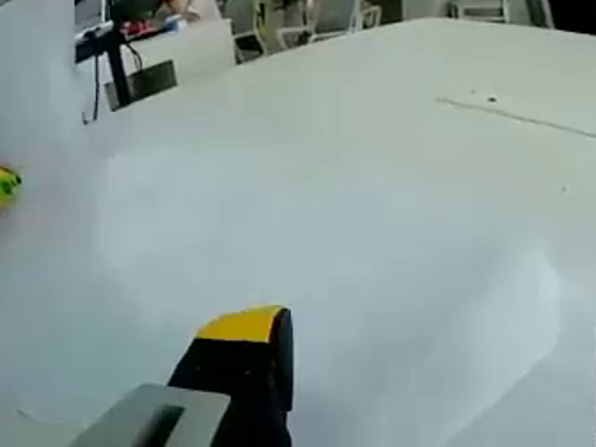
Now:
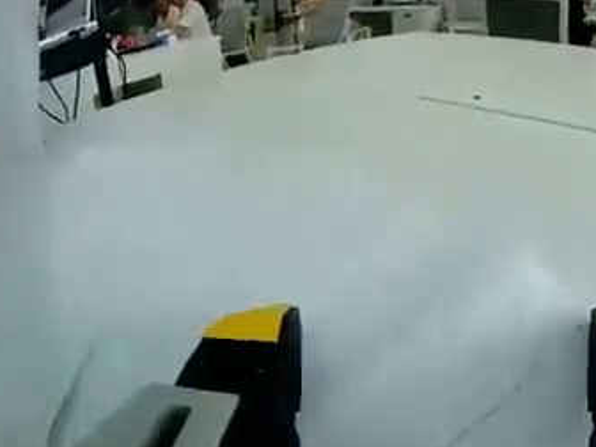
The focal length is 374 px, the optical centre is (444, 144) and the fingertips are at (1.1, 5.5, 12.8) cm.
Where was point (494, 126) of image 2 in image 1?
[502, 130]
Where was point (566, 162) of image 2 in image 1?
[576, 170]
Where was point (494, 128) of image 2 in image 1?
[502, 132]
